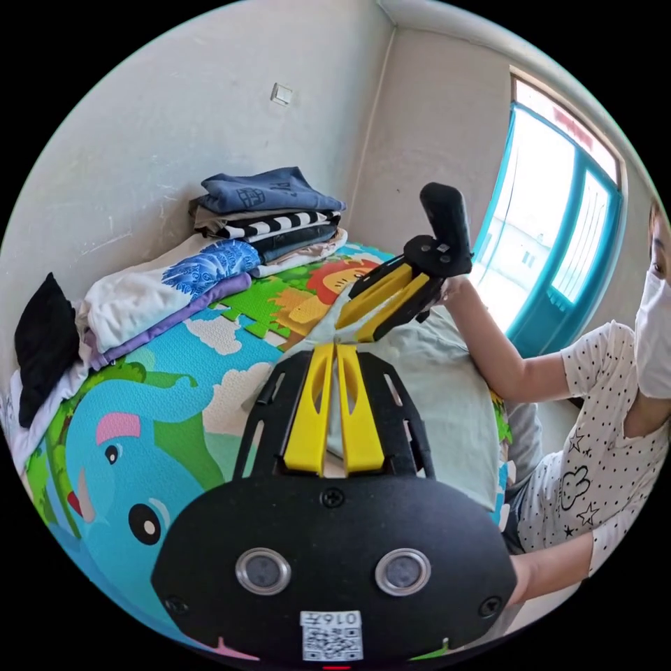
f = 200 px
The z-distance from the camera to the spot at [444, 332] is 446 millimetres.
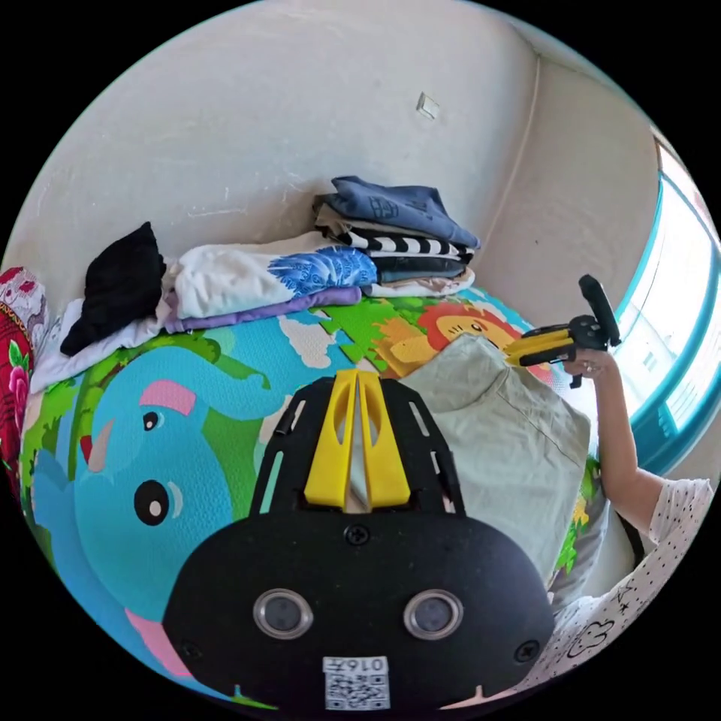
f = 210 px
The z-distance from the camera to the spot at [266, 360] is 328 millimetres.
